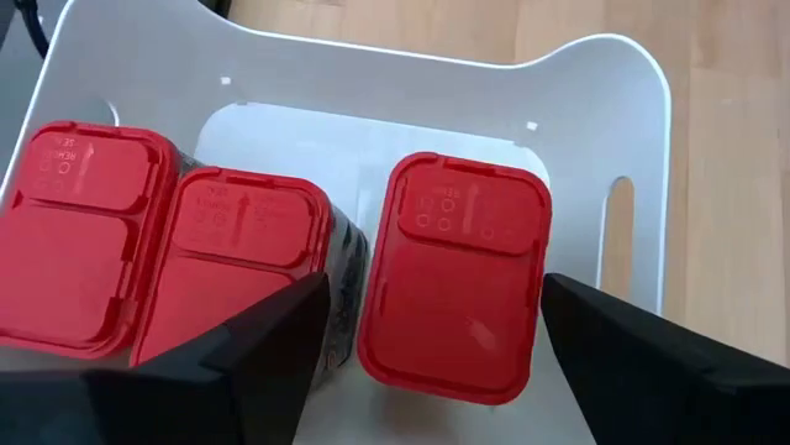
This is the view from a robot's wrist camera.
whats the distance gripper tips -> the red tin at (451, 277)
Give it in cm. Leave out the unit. 0.7
